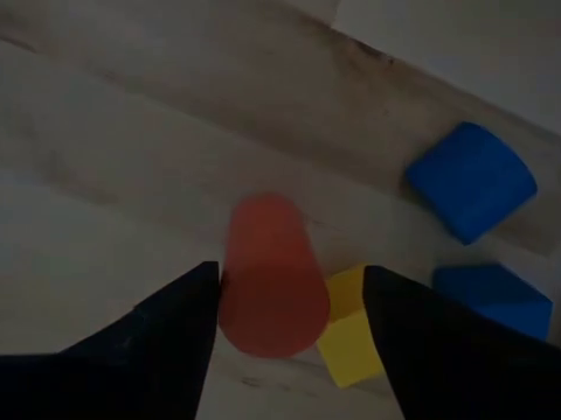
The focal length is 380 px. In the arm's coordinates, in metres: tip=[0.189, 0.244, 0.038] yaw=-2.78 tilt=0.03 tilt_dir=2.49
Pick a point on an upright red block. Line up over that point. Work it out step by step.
Upright red block: pixel (271, 274)
Spot straight below the gripper: (296, 277)
Error right in the image ≈ -0.008 m
Error up in the image ≈ 0.004 m
Image right, in the arm's axes = (cos(yaw), sin(yaw)) = (cos(-2.78), sin(-2.78)) = (-0.935, -0.354)
Image up, in the arm's axes = (-sin(yaw), cos(yaw)) = (0.354, -0.935)
Move = error right × image right + error up × image up = -0.008 × (-0.935, -0.354) + 0.004 × (0.354, -0.935) = (0.009, -0.001) m
New position = tip + move = (0.189, 0.244) + (0.009, -0.001) = (0.198, 0.243) m
Length of the move = √(0.009² + (-0.001)²) = 0.009 m
Lined up before moving (within 0.02 m)? 0.009 < 0.02, so yes
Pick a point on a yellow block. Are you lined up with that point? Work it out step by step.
Yellow block: pixel (351, 333)
Spot straight below the gripper: (296, 277)
Error right in the image ≈ 0.024 m
Error up in the image ≈ -0.038 m
Image right, in the arm's axes = (cos(yaw), sin(yaw)) = (cos(-2.78), sin(-2.78)) = (-0.935, -0.354)
Image up, in the arm's axes = (-sin(yaw), cos(yaw)) = (0.354, -0.935)
Move = error right × image right + error up × image up = 0.024 × (-0.935, -0.354) + (-0.038) × (0.354, -0.935) = (-0.036, 0.027) m
New position = tip + move = (0.189, 0.244) + (-0.036, 0.027) = (0.153, 0.271) m
Length of the move = √((-0.036)² + 0.027²) = 0.045 m
Lined up (within 0.02 m)? 0.045 ≥ 0.02, so no
